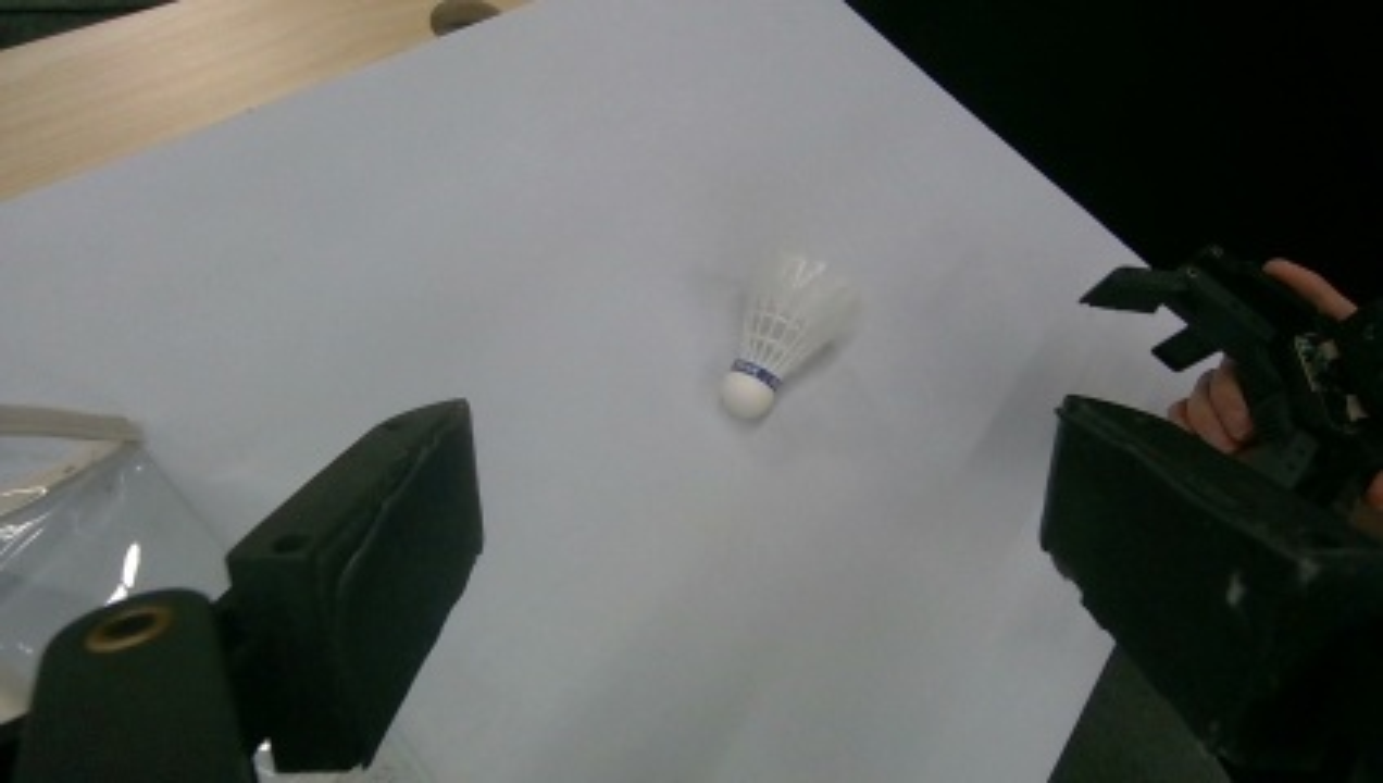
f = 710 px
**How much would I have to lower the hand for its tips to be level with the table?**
about 0.210 meters

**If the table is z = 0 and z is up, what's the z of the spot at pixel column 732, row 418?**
about 0.000 meters

